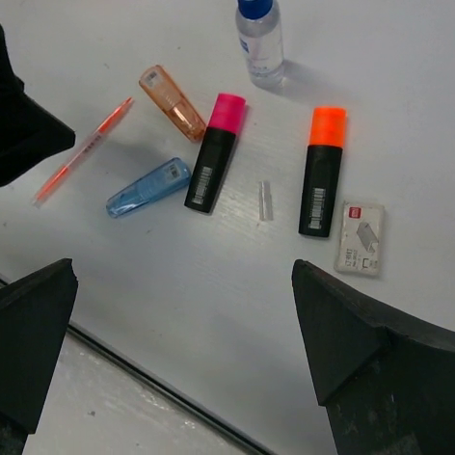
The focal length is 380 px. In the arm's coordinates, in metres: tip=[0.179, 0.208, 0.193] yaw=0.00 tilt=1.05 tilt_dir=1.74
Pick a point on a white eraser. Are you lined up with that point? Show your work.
White eraser: at (363, 219)
Going straight down, the gripper lands at: (253, 275)
Offset right in the picture: about 0.087 m
Offset up in the picture: about 0.042 m
Picture right, in the arm's axes = (cos(yaw), sin(yaw)) = (cos(0.00), sin(0.00)) = (1.000, 0.000)
Picture up, in the arm's axes = (-sin(yaw), cos(yaw)) = (0.000, 1.000)
Move = offset right * picture right + offset up * picture up = 0.087 * (1.000, 0.000) + 0.042 * (0.000, 1.000) = (0.087, 0.042) m
Target = tip + move = (0.179, 0.208) + (0.087, 0.042) = (0.266, 0.250) m
Length of the move = sqrt(0.087^2 + 0.042^2) = 0.097 m
Lined up (within 0.02 m)? 0.097 >= 0.02, so no
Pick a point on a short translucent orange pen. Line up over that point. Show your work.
Short translucent orange pen: at (97, 137)
Going straight down, the gripper lands at: (253, 275)
Offset right in the picture: about -0.149 m
Offset up in the picture: about 0.136 m
Picture right, in the arm's axes = (cos(yaw), sin(yaw)) = (cos(0.00), sin(0.00)) = (1.000, 0.000)
Picture up, in the arm's axes = (-sin(yaw), cos(yaw)) = (0.000, 1.000)
Move = offset right * picture right + offset up * picture up = -0.149 * (1.000, 0.000) + 0.136 * (0.000, 1.000) = (-0.149, 0.136) m
Target = tip + move = (0.179, 0.208) + (-0.149, 0.136) = (0.030, 0.344) m
Length of the move = sqrt((-0.149)^2 + 0.136^2) = 0.202 m
Lined up to begin with (within 0.02 m)? 0.202 >= 0.02, so no
